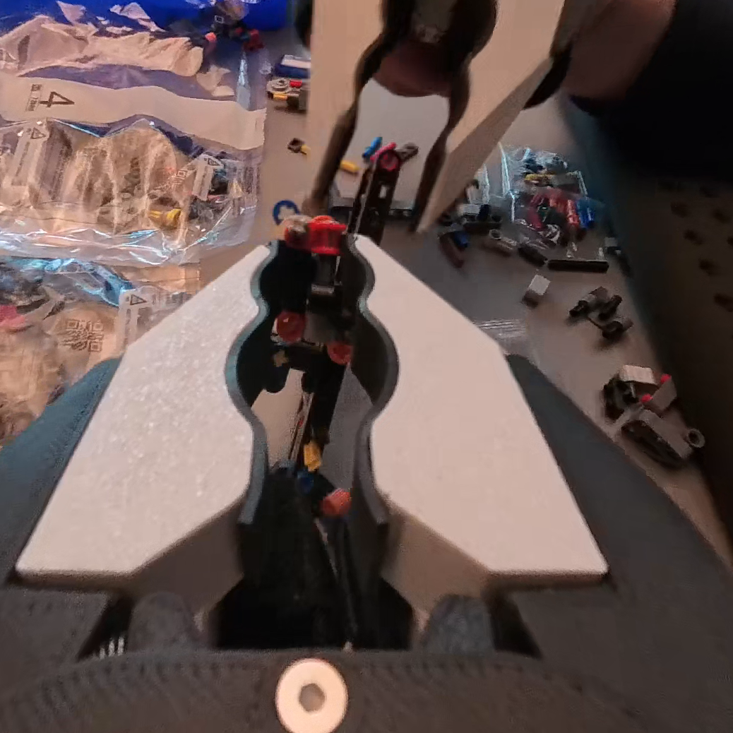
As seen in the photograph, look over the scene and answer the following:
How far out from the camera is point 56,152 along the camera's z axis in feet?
0.933

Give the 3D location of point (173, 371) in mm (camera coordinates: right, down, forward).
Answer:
(-31, 0, 90)

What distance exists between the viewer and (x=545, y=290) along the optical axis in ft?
0.945

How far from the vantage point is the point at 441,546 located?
70mm

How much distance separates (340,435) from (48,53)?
313mm

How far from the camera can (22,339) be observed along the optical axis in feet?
0.761

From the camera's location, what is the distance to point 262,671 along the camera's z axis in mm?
54

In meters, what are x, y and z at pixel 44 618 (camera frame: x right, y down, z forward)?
(-0.034, 0.026, 0.059)

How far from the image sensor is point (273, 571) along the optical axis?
0.401ft

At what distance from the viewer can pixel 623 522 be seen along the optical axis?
7.4 centimetres

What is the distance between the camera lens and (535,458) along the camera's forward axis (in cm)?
8.1

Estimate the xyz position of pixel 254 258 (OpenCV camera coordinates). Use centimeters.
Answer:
(-2.5, -2.4, 12.0)

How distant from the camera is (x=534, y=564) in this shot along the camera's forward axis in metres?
0.069
